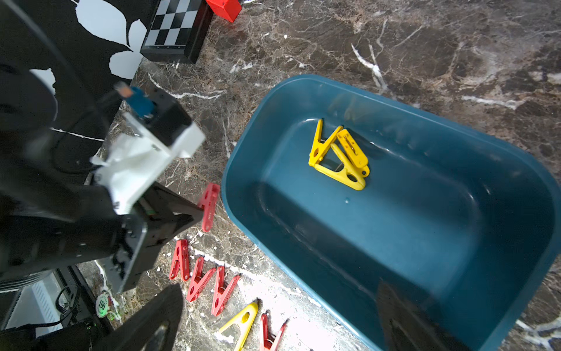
Say the move that gets the fingers lined up with the yellow clothespin @ <357, 156>. I need it in centimetres. A rough figure will do. The horizontal and vertical correction to target the yellow clothespin @ <357, 156> is 8 centimetres right and 1 centimetre up.
Along the tool's pointing axis, how far past the tip is the red clothespin @ <223, 293>? I need it in centimetres. A rough figure will do. Along the gripper's pointing direction, the red clothespin @ <223, 293> lies ahead of the fingertips by 10 centimetres.
How far apart sideways are the gripper tips and the red clothespin @ <223, 293>, and in what direction? I need it in centimetres. A rough figure will do. I need to move sideways to line up with the red clothespin @ <223, 293>, and the move is 7 centimetres left.
in my own camera frame should I move up or down so I'm pointing straight at the red clothespin @ <223, 293> In this camera frame, the fingers aim at the red clothespin @ <223, 293> once they move down.
